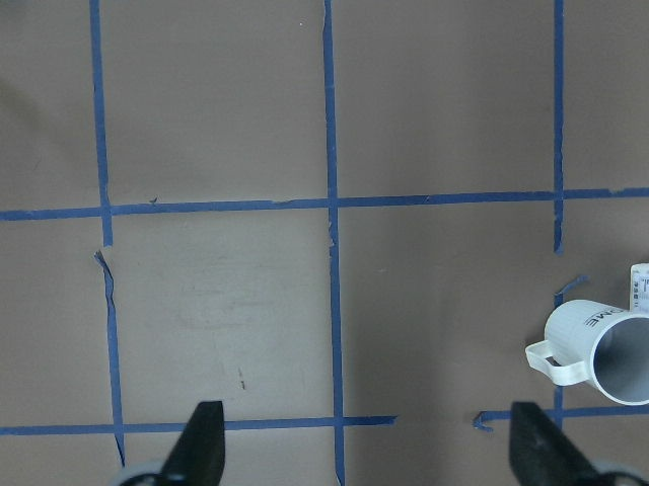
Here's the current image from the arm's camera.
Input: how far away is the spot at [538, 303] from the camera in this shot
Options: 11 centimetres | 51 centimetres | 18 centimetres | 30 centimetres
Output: 51 centimetres
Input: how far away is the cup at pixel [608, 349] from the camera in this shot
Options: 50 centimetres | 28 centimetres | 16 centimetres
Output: 50 centimetres
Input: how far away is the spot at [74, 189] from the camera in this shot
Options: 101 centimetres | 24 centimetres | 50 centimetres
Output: 50 centimetres
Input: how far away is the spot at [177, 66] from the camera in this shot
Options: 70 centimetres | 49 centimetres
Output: 49 centimetres
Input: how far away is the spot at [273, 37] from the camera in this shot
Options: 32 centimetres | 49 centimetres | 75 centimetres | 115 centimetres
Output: 49 centimetres
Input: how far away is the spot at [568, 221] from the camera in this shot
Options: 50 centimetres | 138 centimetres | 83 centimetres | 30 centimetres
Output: 50 centimetres
